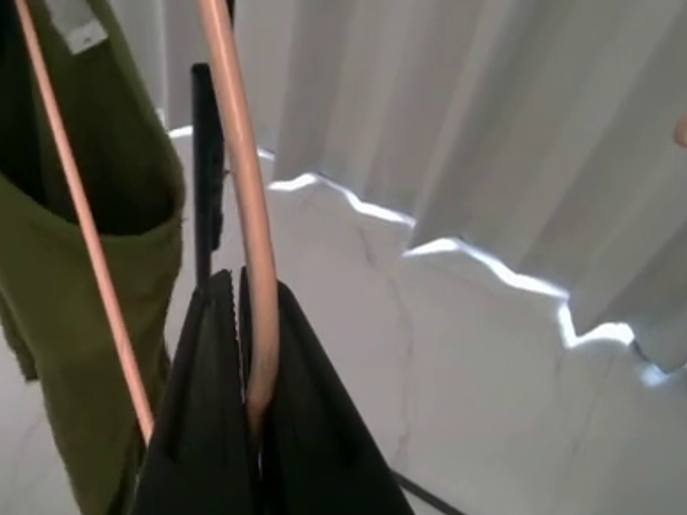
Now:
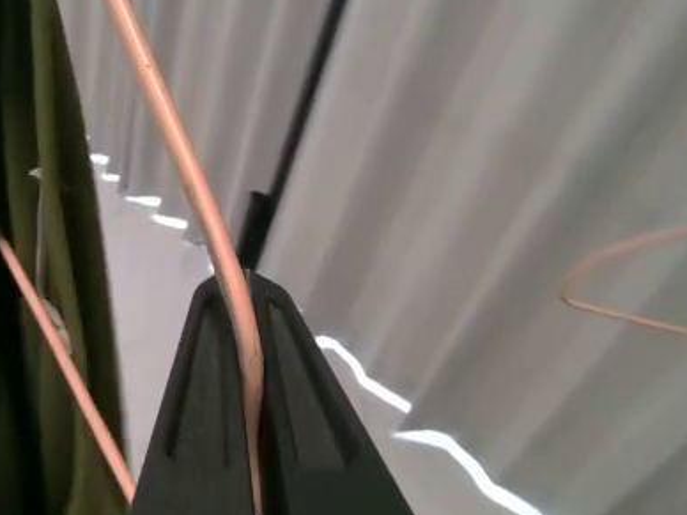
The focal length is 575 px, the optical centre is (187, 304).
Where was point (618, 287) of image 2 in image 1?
[628, 30]
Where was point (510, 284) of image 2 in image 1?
[501, 61]
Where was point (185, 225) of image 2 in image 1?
hidden
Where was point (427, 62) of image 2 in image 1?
out of view
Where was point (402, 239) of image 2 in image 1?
[366, 42]
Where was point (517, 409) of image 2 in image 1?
[528, 194]
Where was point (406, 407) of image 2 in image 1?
[411, 223]
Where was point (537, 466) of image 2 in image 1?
[556, 245]
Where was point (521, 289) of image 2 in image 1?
[514, 64]
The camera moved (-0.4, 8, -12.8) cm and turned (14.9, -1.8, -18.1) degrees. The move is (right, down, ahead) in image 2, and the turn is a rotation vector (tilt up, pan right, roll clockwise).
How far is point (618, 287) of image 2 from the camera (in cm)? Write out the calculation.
Match in image 1: (628, 30)
Lens distortion: too large to triangulate
Estimated depth ≈ 110.1 cm
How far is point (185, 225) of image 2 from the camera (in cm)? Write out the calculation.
Match in image 1: hidden, so can't triangulate
Estimated depth ≈ 205.4 cm
